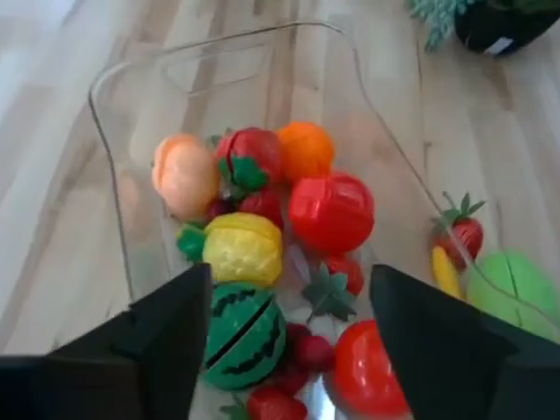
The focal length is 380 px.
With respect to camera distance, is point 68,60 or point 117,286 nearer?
point 117,286

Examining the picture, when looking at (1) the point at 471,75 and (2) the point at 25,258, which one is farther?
(1) the point at 471,75

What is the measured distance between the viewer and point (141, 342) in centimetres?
6.0

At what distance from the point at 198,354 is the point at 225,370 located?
0.108 meters

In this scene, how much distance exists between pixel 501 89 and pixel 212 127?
281 millimetres

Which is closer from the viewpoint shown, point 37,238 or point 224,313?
point 224,313

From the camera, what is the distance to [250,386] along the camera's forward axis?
0.654 feet

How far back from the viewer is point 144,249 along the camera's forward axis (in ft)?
0.924

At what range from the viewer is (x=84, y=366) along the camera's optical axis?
1.61 inches

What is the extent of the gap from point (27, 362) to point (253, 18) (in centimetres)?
45.9

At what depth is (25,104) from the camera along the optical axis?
1.166ft

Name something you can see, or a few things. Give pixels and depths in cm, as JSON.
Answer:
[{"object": "striped watermelon", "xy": [244, 334], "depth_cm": 19.2}]

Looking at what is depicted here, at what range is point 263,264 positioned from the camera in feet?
0.759

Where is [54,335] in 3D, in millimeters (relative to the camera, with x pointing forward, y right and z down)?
(247, -155, 86)

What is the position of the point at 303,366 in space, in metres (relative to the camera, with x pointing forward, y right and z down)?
(0.219, 0.013, 0.091)

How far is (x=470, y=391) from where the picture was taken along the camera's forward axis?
0.066 meters

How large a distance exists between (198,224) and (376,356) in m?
0.148

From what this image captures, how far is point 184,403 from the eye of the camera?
3.16 inches
